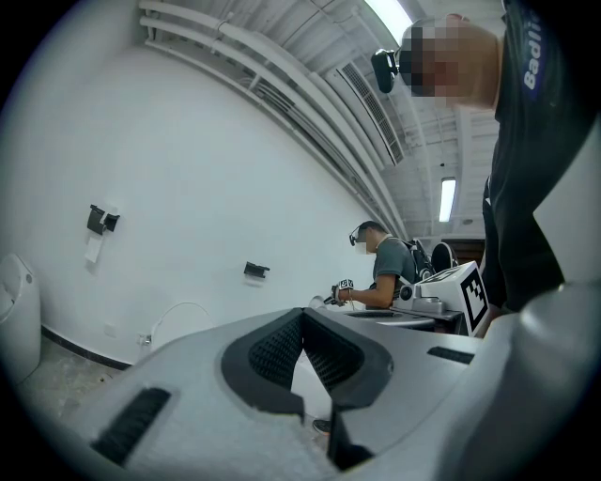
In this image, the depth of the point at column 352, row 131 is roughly 3.9 ft.
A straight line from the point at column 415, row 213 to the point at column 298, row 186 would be 8.9 ft long.
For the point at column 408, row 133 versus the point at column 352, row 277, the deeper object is the point at column 352, row 277.
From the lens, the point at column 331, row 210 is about 5.8 ft away.
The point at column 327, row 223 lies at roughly 5.6 ft from the camera.
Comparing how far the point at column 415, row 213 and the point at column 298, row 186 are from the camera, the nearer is the point at column 298, row 186.
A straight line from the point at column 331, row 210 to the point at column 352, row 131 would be 3.1 ft long.
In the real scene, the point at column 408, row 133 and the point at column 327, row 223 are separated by 4.9 ft, point to point.
